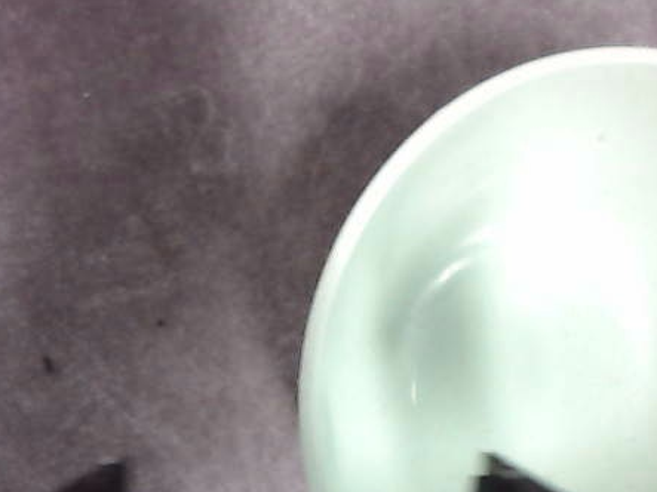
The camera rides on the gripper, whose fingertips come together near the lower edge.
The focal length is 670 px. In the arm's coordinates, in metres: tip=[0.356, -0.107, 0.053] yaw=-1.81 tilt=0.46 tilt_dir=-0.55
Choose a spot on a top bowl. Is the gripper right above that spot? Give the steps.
Top bowl: pixel (540, 295)
Going straight down, the gripper lands at: (302, 477)
Error right in the picture ≈ 0.070 m
Error up in the picture ≈ 0.043 m
Picture right, in the arm's axes = (cos(yaw), sin(yaw)) = (cos(-1.81), sin(-1.81)) = (-0.237, -0.972)
Picture up, in the arm's axes = (-sin(yaw), cos(yaw)) = (0.972, -0.237)
Move = error right × picture right + error up × picture up = 0.070 × (-0.237, -0.972) + 0.043 × (0.972, -0.237) = (0.025, -0.078) m
Target = tip + move = (0.356, -0.107) + (0.025, -0.078) = (0.381, -0.185) m
Length of the move = √(0.025² + (-0.078)²) = 0.082 m
Lined up (within 0.02 m)? 0.082 ≥ 0.02, so no
